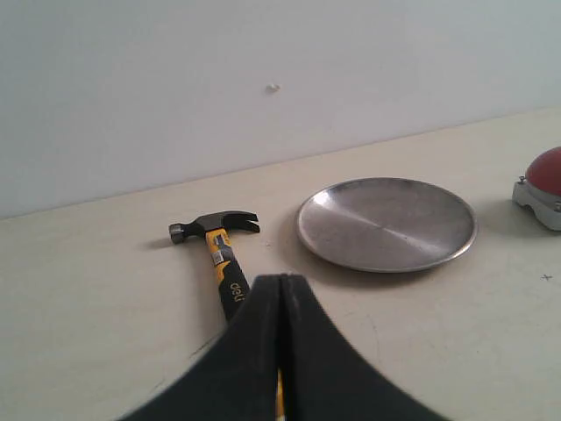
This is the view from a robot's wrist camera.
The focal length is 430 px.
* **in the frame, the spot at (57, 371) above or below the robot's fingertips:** below
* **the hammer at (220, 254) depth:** 460mm
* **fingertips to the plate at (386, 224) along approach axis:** 364mm
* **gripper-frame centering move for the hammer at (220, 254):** left by 64mm and down by 153mm
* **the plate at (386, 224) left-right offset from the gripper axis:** right by 125mm
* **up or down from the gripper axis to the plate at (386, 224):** down
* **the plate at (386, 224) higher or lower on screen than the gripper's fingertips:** higher
